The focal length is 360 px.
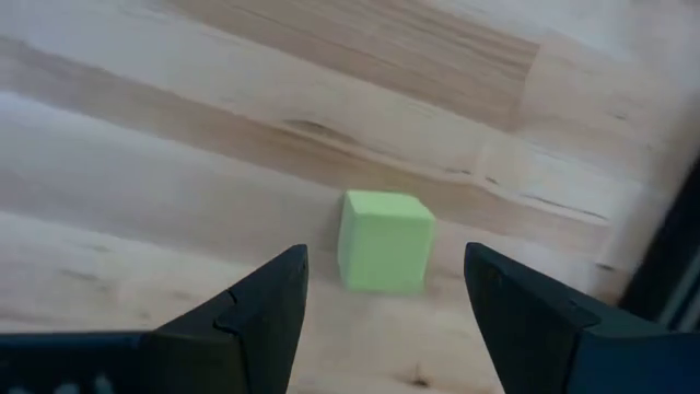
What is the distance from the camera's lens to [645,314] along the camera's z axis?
0.18 m

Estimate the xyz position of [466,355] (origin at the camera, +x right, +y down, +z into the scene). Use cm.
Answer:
(5.8, 8.4, 18.8)

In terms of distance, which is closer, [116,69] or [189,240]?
[116,69]

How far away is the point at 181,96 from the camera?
136 mm

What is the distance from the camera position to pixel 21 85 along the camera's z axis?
0.13 m

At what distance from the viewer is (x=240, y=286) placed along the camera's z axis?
3.01 inches

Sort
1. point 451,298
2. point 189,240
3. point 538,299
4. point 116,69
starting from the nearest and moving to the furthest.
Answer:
point 538,299, point 116,69, point 189,240, point 451,298

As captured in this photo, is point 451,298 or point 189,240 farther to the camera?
point 451,298

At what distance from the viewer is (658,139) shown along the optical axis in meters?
0.17

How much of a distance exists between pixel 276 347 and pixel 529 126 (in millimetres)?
143

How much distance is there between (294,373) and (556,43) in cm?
19.5

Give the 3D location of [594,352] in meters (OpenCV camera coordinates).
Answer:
(0.037, 0.024, 0.055)

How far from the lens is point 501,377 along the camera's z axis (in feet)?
0.28

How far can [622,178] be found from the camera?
0.17m

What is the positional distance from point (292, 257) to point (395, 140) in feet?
0.26

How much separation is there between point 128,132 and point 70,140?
21mm

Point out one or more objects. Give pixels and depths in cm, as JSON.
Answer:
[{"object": "lime green cube", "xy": [383, 241], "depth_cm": 12.9}]

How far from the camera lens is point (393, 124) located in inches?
5.92
